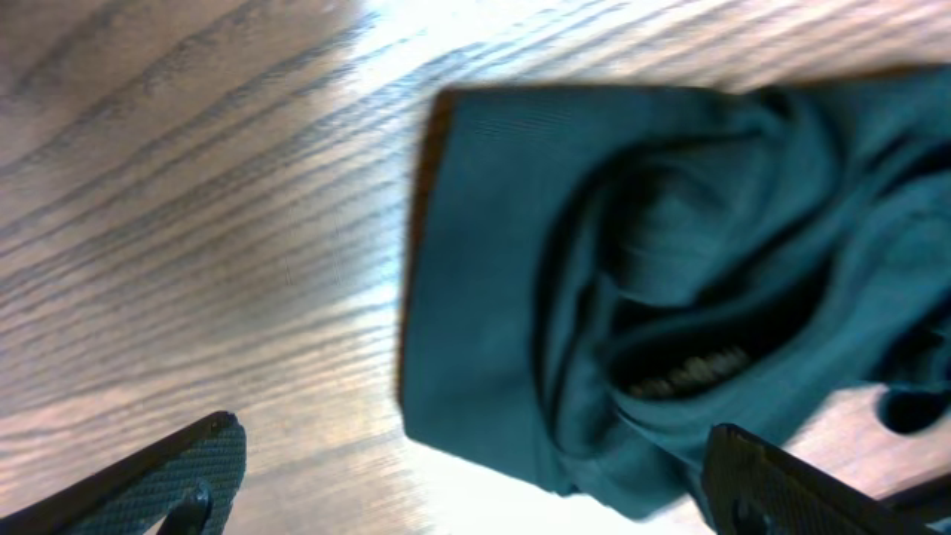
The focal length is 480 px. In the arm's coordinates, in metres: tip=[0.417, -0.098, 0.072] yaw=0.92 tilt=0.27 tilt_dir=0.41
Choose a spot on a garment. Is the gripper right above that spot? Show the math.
Garment: pixel (681, 265)
Where the gripper would land: (419, 240)
Offset right in the picture ≈ 0.073 m
Offset up in the picture ≈ 0.004 m
Picture right, in the arm's axes = (cos(yaw), sin(yaw)) = (cos(0.92), sin(0.92)) = (0.606, 0.796)
Picture up, in the arm's axes = (-sin(yaw), cos(yaw)) = (-0.796, 0.606)
Move = offset right * picture right + offset up * picture up = 0.073 * (0.606, 0.796) + 0.004 * (-0.796, 0.606) = (0.041, 0.061) m
New position = tip + move = (0.417, -0.098) + (0.041, 0.061) = (0.458, -0.037) m
Length of the move = sqrt(0.041^2 + 0.061^2) = 0.073 m
Lined up (within 0.02 m)? 0.073 >= 0.02, so no
